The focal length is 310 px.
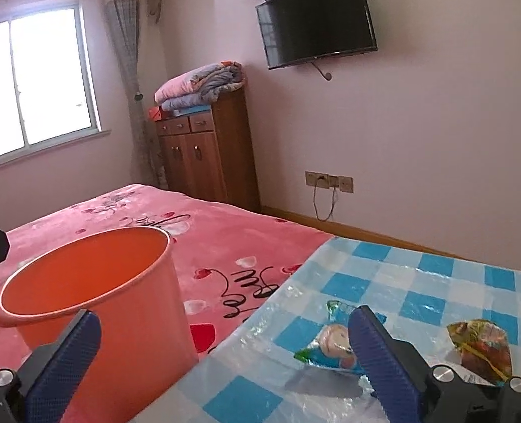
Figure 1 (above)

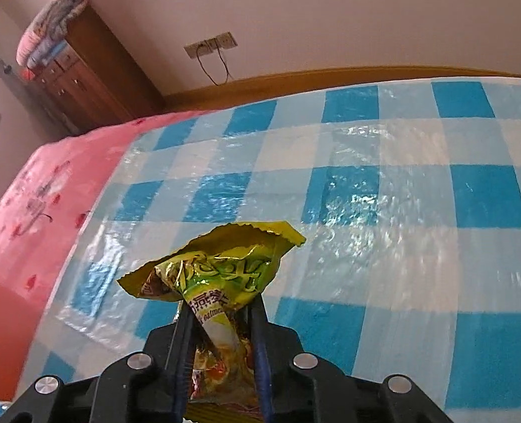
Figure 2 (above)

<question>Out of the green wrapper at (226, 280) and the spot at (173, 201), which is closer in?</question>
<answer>The green wrapper at (226, 280).</answer>
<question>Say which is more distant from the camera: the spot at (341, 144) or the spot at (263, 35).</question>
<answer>The spot at (263, 35).</answer>
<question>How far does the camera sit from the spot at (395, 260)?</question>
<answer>0.18 m.</answer>
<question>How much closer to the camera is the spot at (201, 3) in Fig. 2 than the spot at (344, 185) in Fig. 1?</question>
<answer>0.49 m.</answer>
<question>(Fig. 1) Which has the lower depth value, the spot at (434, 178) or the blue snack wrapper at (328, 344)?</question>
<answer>The blue snack wrapper at (328, 344).</answer>
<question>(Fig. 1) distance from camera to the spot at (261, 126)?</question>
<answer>2.08 m.</answer>
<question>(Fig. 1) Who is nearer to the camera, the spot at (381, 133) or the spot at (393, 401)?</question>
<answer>The spot at (393, 401).</answer>
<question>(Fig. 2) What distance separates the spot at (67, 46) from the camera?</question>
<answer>1.41 m.</answer>
